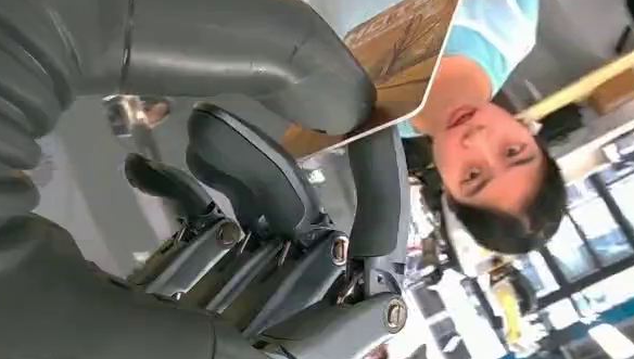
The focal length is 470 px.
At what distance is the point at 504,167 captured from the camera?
0.66 m

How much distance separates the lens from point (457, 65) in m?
0.76

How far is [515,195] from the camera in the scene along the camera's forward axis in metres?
0.65

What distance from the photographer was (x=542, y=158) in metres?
0.65

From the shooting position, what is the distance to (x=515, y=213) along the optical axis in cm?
64.9

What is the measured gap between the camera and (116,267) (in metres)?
1.31

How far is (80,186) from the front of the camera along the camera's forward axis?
138.9 cm

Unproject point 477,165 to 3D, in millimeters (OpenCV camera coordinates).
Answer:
(235, -21, 672)

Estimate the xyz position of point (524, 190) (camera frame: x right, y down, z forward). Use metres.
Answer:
(0.297, 0.015, 0.644)

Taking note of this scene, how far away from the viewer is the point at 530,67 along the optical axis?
8.660 feet

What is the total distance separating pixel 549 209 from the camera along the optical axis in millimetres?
644
